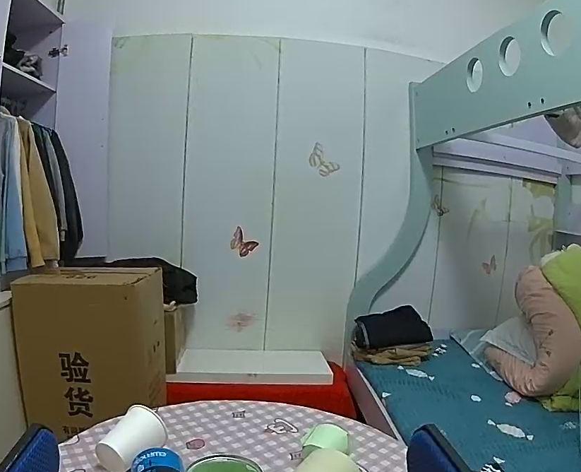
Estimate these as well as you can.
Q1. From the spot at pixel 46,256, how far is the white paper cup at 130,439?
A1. Around 1.109 m.

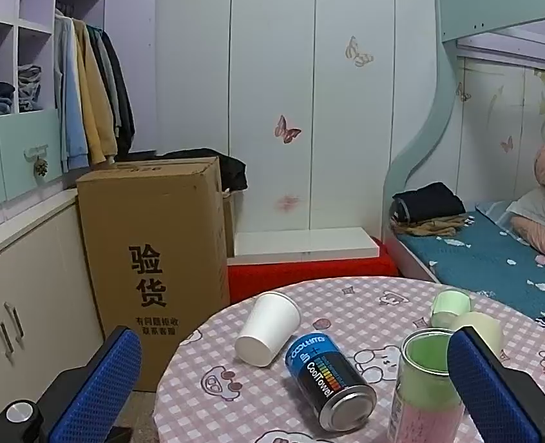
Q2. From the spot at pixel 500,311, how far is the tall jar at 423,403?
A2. Around 0.382 m.

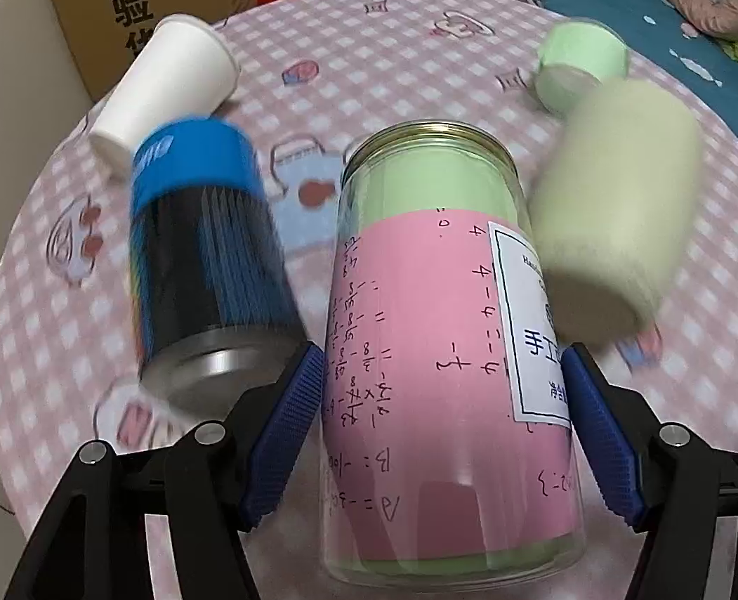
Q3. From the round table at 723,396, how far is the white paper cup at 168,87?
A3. Around 0.332 m.

